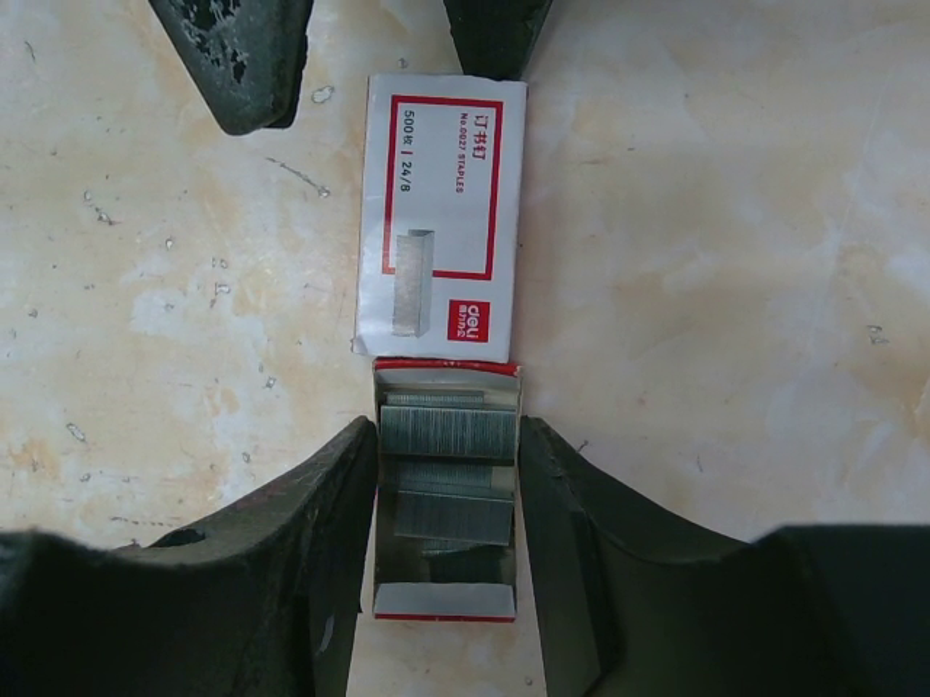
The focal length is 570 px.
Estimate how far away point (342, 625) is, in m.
0.102
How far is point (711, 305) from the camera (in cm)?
14.8
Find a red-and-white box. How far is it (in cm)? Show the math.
Location: (443, 141)
Edge pixels: (431, 355), (448, 76)
Span in pixels = √((448 - 431)² + (355 - 76)²) = 280 px
True span ≈ 6.7 cm
Distance from the camera = focal length · true span / span in pixels = 570 · 6.7 / 280 = 13.6 cm
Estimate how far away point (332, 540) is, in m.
0.092
